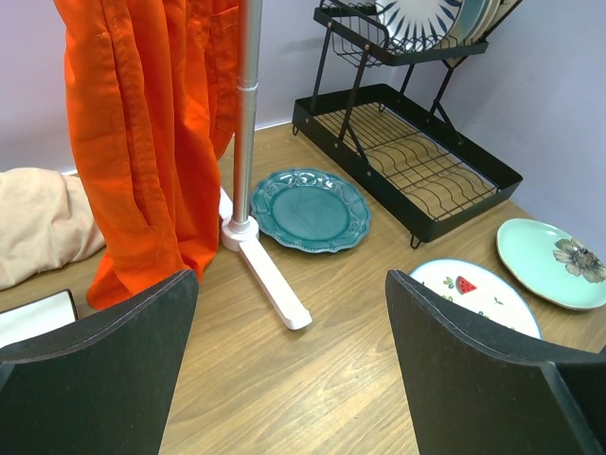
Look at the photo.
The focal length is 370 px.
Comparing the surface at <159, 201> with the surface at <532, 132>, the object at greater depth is the surface at <532, 132>.
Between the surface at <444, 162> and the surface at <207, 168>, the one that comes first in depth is the surface at <207, 168>.
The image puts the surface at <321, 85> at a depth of 834 millimeters.
